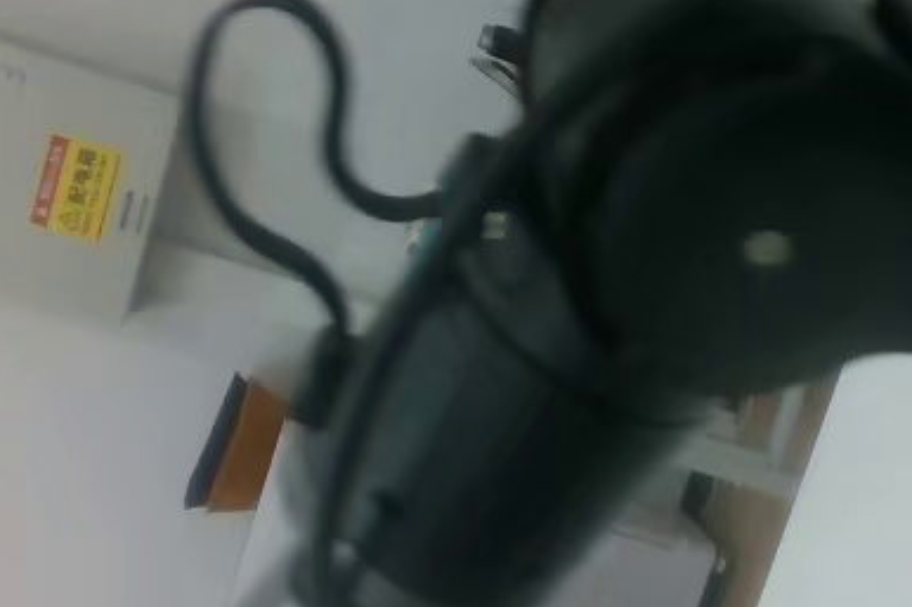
### How far off is the yellow label at pixel (83, 185) from whoever took this picture?
Roughly 293cm.

### What is the maximum extent of the yellow label at pixel (83, 185)?
Roughly 20cm.

